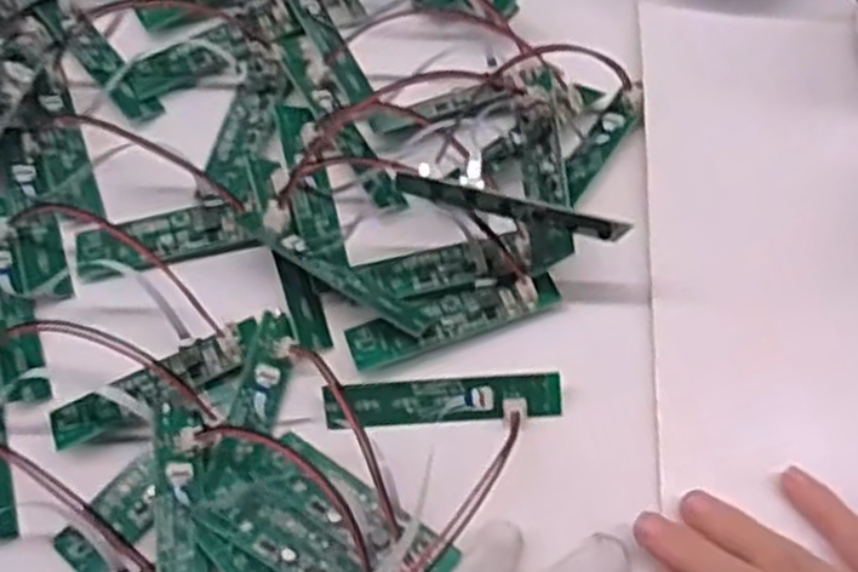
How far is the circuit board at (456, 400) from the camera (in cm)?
33.5
